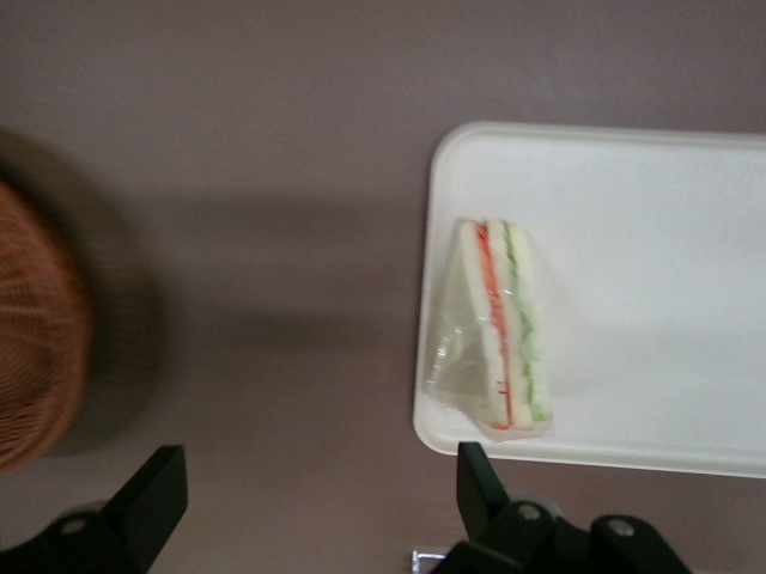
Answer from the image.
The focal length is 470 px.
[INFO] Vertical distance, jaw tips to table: 21.2 centimetres
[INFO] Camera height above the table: 35.2 centimetres
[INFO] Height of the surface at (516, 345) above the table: 6.7 centimetres
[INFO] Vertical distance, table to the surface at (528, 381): 8.4 centimetres
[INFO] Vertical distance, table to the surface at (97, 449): 0.0 centimetres
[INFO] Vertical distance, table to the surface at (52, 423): 5.5 centimetres
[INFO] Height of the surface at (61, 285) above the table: 5.5 centimetres
